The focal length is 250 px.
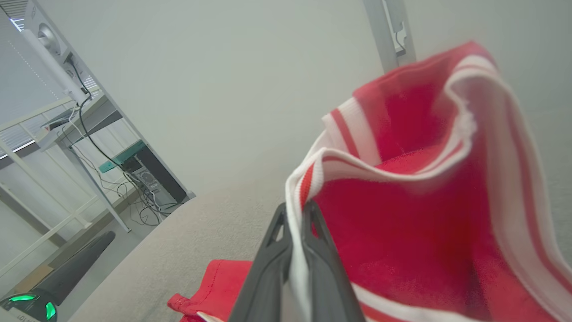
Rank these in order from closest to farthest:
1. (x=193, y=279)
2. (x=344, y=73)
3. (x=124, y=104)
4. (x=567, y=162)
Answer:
(x=567, y=162) < (x=193, y=279) < (x=344, y=73) < (x=124, y=104)

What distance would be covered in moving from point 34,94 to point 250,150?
214.6cm

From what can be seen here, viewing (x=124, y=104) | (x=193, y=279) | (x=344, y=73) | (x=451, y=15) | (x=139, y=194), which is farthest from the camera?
(x=139, y=194)

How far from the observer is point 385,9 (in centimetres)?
54.7

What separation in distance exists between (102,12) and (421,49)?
3.028 ft

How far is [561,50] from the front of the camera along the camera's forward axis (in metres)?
0.448

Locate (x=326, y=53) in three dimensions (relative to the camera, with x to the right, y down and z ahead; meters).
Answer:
(0.100, -0.262, 0.631)

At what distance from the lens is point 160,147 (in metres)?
1.050

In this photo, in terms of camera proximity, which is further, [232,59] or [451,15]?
[232,59]

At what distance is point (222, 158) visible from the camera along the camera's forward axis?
3.167ft

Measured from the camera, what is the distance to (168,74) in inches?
33.29

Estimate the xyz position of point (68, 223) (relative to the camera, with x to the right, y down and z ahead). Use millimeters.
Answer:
(-1683, 479, 1890)

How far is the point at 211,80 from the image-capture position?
0.798 metres

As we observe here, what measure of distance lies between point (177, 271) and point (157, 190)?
1391 mm

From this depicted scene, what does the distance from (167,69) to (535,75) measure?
959 millimetres

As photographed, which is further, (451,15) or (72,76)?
(72,76)

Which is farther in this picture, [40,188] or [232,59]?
[40,188]

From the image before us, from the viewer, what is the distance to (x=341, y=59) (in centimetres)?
62.5

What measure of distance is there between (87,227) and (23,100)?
105.9cm

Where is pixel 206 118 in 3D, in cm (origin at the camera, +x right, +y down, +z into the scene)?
(-27.5, -14.4, 89.0)

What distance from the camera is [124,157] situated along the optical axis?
4.906ft

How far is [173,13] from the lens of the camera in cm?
72.6

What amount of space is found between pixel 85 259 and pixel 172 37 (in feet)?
2.251
